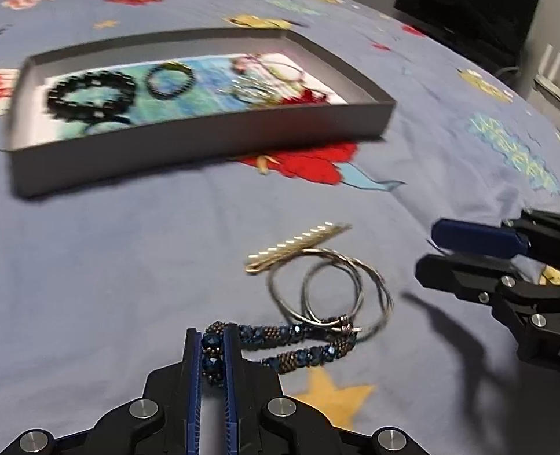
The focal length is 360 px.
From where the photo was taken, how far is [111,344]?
0.421 feet

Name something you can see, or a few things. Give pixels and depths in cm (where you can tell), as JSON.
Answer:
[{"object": "pearl hair clip", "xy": [298, 246], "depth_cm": 18.8}, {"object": "bedspread", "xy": [40, 286], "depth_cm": 13.8}, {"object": "beaded bracelet", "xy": [273, 340]}, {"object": "grey tray", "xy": [202, 153], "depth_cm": 22.3}, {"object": "silver hoops", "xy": [330, 289]}]

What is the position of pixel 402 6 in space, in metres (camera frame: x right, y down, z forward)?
(0.680, -1.126, 1.504)

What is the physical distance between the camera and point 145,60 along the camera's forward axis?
32.6 cm

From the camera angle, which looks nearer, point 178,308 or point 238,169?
point 178,308

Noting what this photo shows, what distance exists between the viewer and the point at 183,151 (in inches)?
8.45

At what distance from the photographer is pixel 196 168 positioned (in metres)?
0.220

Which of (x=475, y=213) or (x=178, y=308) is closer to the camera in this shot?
(x=178, y=308)

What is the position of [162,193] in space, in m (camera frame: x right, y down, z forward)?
(-0.067, -0.020, 0.198)

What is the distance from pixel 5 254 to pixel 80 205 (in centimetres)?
5.2

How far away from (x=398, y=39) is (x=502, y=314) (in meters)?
0.721

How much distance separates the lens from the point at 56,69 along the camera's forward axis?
27.8 centimetres

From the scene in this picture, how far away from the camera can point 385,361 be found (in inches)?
5.97

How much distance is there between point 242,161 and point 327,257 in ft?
0.292

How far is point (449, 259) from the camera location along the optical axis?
0.518 feet

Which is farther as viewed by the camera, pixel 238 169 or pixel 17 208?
pixel 238 169

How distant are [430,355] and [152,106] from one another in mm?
265

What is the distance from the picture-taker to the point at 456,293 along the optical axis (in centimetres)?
15.3
